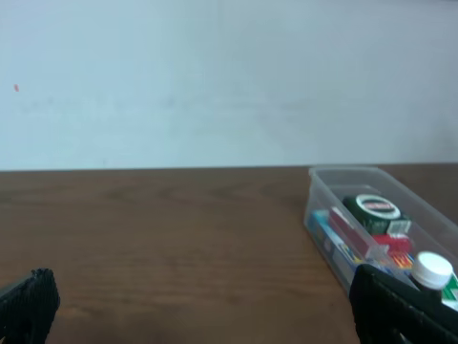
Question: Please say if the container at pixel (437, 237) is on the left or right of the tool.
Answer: Right.

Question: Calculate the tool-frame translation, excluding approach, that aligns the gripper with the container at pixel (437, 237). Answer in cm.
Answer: Right 31.3 cm / down 17.9 cm.

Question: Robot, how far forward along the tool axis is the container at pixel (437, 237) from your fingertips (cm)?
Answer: 25.1 cm.

